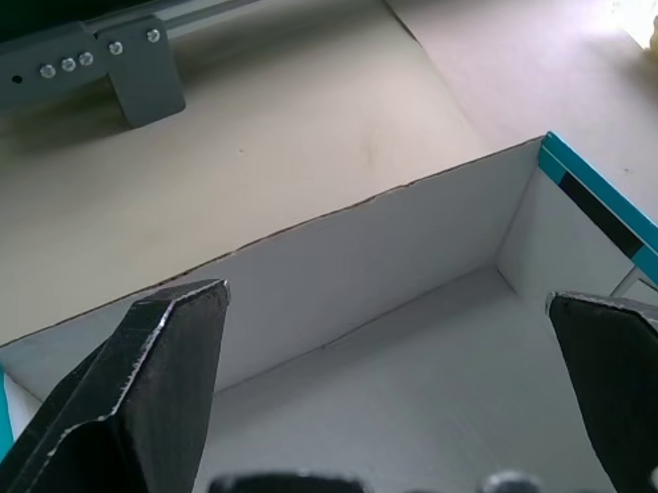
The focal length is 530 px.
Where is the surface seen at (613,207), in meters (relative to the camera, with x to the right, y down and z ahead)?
(0.111, -0.015, 0.200)

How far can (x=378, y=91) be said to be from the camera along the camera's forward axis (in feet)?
1.209

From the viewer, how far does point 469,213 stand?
233mm

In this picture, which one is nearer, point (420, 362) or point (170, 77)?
point (420, 362)

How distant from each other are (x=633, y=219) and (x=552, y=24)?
313 mm

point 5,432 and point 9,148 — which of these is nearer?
point 5,432

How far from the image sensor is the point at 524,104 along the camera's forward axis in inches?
14.68

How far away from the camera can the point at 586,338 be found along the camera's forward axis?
3.36 inches

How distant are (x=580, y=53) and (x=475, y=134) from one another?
14.8 cm

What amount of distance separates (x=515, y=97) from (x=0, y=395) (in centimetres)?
35.5

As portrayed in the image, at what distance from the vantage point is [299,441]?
216 mm

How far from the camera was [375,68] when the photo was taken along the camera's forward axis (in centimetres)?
38.6

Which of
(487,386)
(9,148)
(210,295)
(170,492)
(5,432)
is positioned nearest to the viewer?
(170,492)

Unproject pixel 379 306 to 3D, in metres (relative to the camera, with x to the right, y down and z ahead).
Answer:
(0.025, 0.029, 0.252)

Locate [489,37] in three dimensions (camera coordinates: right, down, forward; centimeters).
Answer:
(13.0, -16.8, 42.4)

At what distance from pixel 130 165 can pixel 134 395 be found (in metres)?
0.266

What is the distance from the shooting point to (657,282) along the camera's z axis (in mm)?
191

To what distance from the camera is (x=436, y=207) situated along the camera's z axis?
0.709ft

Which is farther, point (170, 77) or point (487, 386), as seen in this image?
point (170, 77)

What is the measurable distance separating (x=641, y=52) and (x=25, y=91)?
438mm

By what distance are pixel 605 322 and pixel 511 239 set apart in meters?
0.191

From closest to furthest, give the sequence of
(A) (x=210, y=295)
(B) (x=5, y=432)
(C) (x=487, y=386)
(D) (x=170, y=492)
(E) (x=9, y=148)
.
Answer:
(D) (x=170, y=492), (A) (x=210, y=295), (B) (x=5, y=432), (C) (x=487, y=386), (E) (x=9, y=148)

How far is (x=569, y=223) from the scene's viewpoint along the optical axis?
8.75 inches
